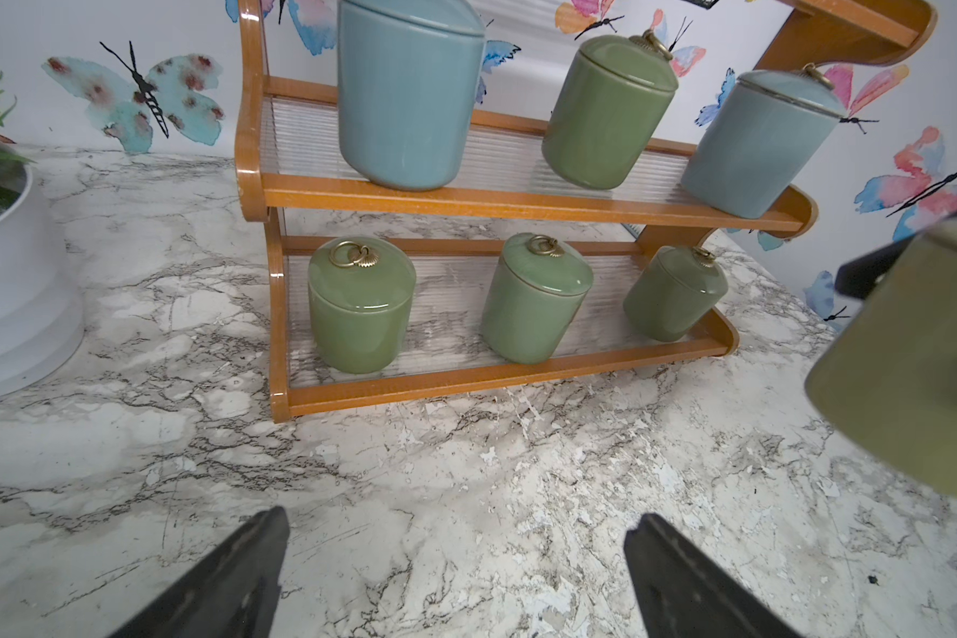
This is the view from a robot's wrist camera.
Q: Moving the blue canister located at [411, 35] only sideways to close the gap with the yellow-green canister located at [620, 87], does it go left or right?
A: right
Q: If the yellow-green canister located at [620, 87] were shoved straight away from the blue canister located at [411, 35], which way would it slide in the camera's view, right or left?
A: right
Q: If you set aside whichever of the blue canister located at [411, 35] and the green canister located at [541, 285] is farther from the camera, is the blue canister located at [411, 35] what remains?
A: yes
